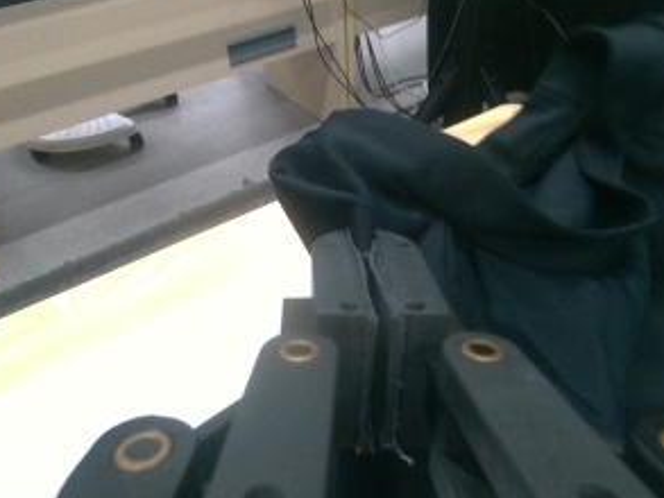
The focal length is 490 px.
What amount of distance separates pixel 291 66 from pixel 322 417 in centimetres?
185.9

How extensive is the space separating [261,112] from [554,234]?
5.913ft

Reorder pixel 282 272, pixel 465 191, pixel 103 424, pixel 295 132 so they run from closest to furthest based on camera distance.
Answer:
pixel 465 191, pixel 103 424, pixel 282 272, pixel 295 132

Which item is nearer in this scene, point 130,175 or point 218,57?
point 218,57

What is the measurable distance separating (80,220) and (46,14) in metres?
0.59

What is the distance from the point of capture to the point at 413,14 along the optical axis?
5.072ft

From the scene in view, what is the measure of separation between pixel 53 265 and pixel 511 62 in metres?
1.31

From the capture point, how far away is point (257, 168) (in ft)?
5.14

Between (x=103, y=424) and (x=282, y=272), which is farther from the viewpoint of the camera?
(x=282, y=272)

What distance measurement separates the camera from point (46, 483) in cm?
24.0

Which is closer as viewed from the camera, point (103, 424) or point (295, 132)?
point (103, 424)

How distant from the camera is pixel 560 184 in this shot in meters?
0.18

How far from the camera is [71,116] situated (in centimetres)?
117.9

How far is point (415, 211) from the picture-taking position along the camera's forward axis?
16.2 centimetres

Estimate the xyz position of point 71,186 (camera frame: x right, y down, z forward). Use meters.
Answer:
(-0.847, -0.203, 1.552)

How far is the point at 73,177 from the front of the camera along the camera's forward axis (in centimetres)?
158.9

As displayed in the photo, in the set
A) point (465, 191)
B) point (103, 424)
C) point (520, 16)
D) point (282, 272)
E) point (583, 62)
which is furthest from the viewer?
point (520, 16)

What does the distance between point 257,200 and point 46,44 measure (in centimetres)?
64.7

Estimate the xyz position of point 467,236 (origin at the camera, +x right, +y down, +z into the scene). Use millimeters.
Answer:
(44, -4, 163)

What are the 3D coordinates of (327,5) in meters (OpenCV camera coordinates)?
(-0.014, -0.686, 1.374)

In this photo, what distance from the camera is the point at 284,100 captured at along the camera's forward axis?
1.92m

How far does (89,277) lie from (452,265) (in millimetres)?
1261

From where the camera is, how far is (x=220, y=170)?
1570 mm
